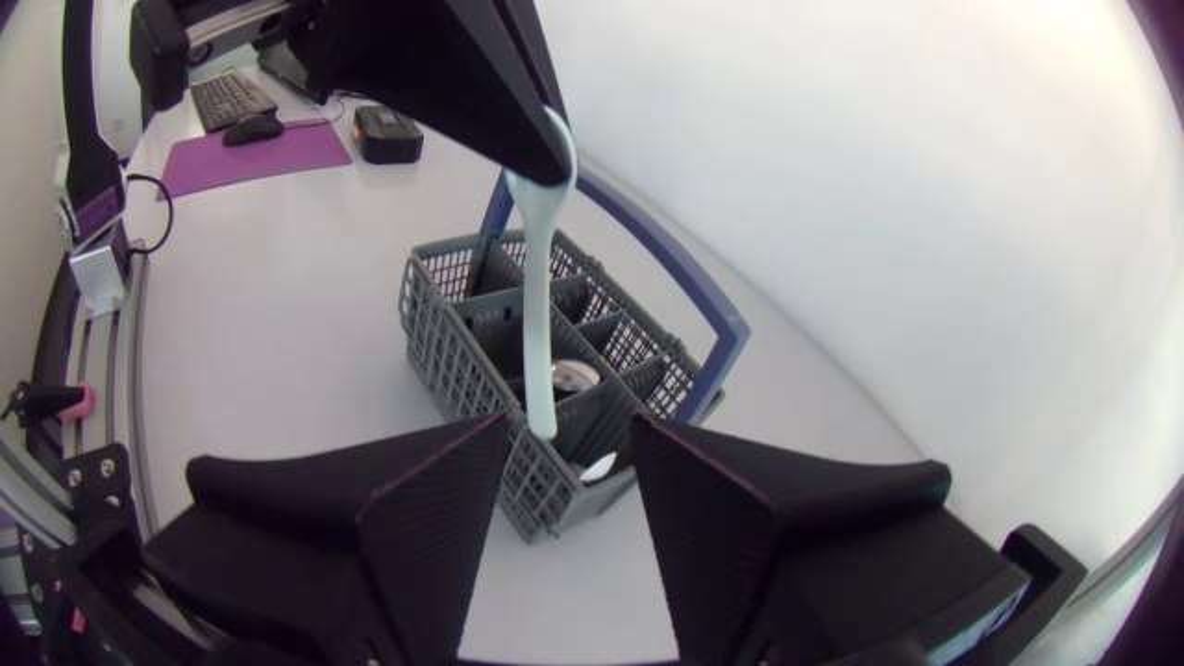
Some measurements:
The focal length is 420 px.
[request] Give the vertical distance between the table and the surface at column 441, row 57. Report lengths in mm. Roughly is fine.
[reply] 289mm
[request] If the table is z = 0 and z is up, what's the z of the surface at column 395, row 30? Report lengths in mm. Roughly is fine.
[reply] 294mm
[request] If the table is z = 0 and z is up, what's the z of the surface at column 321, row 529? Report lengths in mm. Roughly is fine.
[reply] 256mm
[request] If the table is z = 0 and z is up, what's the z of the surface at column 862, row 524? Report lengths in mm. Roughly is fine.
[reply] 275mm
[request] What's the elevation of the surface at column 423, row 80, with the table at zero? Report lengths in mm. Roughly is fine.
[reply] 282mm
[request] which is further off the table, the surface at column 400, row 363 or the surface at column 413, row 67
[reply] The surface at column 413, row 67
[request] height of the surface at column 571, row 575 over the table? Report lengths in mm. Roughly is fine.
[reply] 0mm
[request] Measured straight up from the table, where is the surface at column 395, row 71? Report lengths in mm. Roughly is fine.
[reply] 283mm
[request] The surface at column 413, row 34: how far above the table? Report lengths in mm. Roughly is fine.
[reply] 294mm
